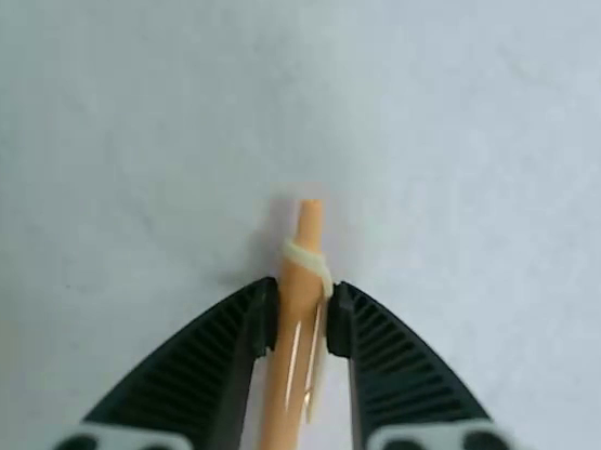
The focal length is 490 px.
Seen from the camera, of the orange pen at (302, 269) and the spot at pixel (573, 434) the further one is the spot at pixel (573, 434).
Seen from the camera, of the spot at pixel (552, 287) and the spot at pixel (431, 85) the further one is the spot at pixel (552, 287).
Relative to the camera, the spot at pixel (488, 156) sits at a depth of 0.139 m.
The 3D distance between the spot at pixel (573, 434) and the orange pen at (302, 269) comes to 0.120 m.
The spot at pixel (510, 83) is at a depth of 0.134 m.
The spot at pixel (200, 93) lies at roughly 0.129 m from the camera.
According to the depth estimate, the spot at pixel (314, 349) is 0.135 m from the camera.
